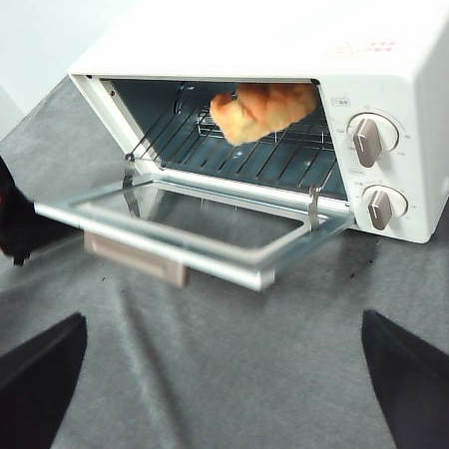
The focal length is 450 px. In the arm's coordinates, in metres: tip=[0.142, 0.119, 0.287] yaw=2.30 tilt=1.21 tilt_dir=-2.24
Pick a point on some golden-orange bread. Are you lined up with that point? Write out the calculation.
Golden-orange bread: at (265, 109)
Where the gripper would land if lowered vertically: below the picture
Error right in the picture ≈ -0.005 m
Error up in the picture ≈ 0.273 m
Picture right, in the arm's axes = (cos(yaw), sin(yaw)) = (cos(2.30), sin(2.30)) = (-0.666, 0.746)
Picture up, in the arm's axes = (-sin(yaw), cos(yaw)) = (-0.746, -0.666)
Move = error right · picture right + error up · picture up = -0.005 · (-0.666, 0.746) + 0.273 · (-0.746, -0.666) = (-0.200, -0.186) m
New position = tip + move = (0.142, 0.119) + (-0.200, -0.186) = (-0.058, -0.067) m
Distance to move = √((-0.200)² + (-0.186)²) = 0.273 m
Lined up (within 0.02 m)? 0.273 ≥ 0.02, so no
